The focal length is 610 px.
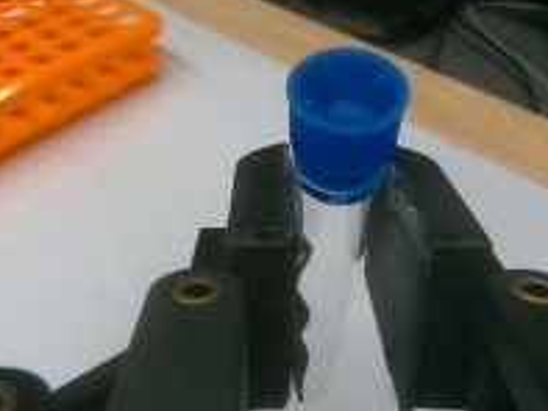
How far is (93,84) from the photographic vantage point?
15.36 inches

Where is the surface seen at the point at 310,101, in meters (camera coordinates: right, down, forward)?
(0.005, -0.014, 0.079)

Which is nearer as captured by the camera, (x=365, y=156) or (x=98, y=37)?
(x=365, y=156)

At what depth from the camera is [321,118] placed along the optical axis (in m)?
0.08

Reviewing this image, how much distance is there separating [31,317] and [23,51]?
0.18m

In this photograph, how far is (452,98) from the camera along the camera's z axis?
453mm

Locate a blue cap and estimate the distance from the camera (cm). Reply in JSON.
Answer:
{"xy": [349, 129], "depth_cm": 7.3}

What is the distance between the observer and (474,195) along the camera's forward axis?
350 millimetres

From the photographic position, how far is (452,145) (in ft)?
1.25

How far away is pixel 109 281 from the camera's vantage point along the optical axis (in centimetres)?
30.4

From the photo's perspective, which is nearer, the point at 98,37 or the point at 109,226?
the point at 109,226

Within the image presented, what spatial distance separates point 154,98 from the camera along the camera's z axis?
41.5cm

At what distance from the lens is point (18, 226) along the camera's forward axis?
0.33 metres

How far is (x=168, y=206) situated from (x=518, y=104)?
135.8cm

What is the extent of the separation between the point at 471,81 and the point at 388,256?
1590 mm

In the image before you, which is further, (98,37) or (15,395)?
(98,37)

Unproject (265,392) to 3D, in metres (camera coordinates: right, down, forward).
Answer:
(-0.001, 0.024, 0.080)

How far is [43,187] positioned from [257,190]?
298 millimetres
